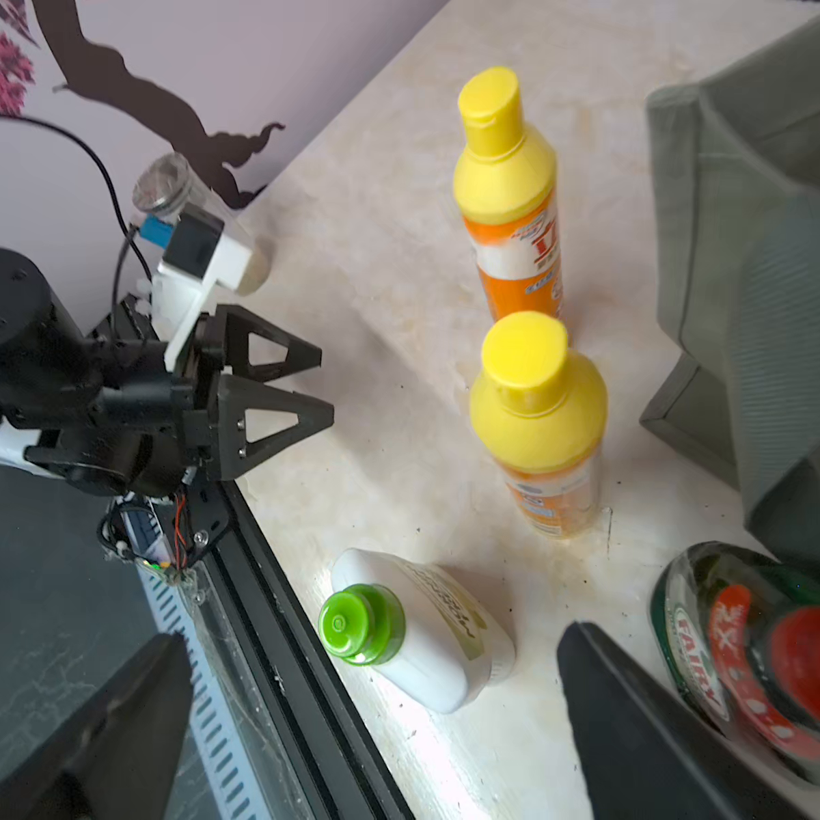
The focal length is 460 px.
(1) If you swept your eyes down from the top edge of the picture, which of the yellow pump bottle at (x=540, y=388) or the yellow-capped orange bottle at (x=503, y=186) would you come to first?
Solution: the yellow-capped orange bottle
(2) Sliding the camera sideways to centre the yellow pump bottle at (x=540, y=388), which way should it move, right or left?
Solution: right
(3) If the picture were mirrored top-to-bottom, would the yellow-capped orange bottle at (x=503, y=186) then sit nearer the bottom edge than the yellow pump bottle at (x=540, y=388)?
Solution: yes
